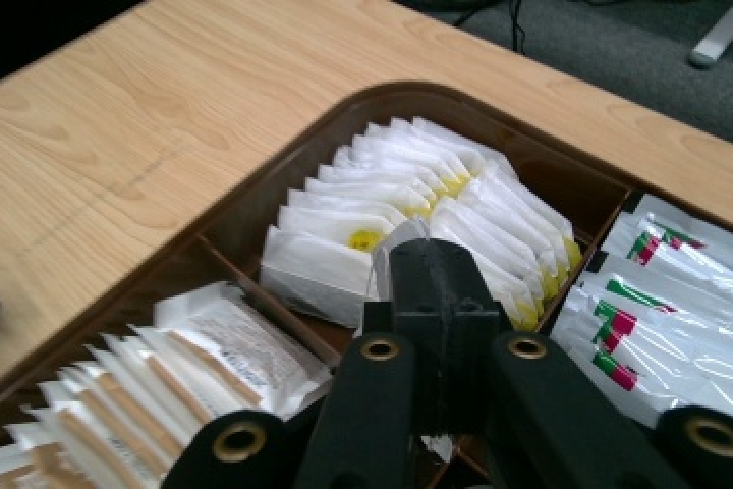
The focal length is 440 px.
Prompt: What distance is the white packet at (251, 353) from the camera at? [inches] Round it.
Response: Approximately 6 in

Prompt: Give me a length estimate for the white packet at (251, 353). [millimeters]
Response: Approximately 61 mm

